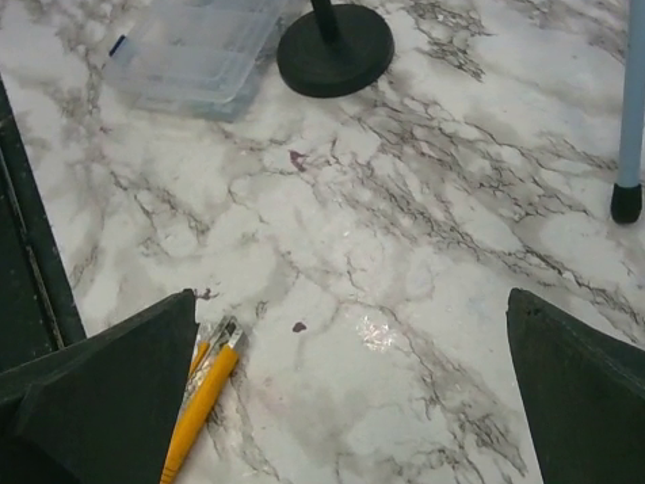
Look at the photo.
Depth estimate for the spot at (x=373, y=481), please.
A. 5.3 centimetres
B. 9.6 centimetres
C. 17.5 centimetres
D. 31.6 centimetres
D
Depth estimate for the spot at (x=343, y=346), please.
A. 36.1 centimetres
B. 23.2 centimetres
A
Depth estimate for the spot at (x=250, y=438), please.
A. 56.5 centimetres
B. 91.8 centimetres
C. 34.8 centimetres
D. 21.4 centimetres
C
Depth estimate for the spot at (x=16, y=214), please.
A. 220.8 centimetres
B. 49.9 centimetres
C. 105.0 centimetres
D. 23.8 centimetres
B
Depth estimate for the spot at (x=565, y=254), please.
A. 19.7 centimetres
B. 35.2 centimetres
B
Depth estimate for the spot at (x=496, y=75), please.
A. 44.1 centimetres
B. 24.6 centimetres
A
